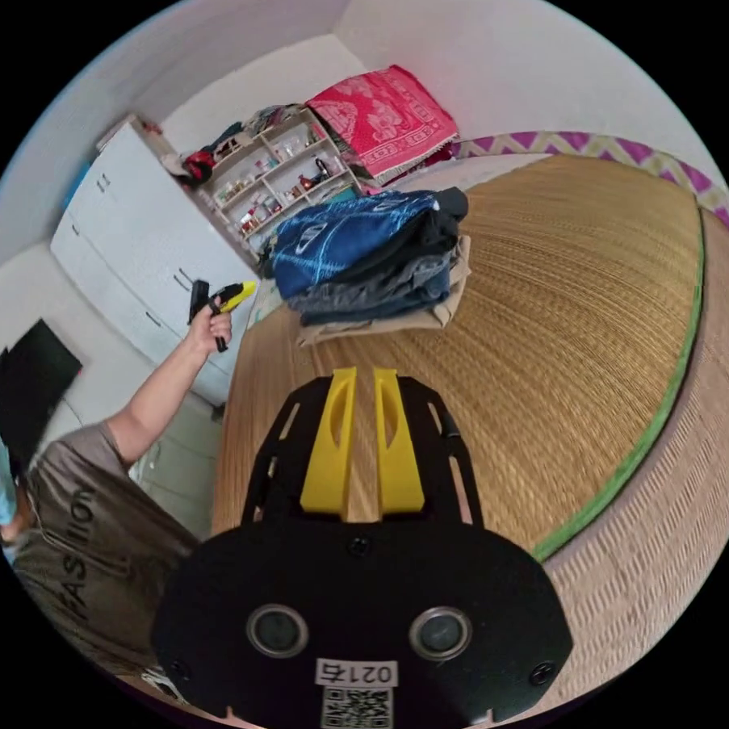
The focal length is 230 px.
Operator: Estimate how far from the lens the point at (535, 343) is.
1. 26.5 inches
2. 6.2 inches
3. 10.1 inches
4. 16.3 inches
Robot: 3.
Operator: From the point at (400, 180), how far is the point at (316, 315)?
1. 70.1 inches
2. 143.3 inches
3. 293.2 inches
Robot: 1.
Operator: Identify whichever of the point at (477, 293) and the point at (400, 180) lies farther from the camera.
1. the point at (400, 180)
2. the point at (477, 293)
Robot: 1.
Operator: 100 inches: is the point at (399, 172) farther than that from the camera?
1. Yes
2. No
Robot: 2.
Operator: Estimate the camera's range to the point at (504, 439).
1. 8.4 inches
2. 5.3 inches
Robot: 1.
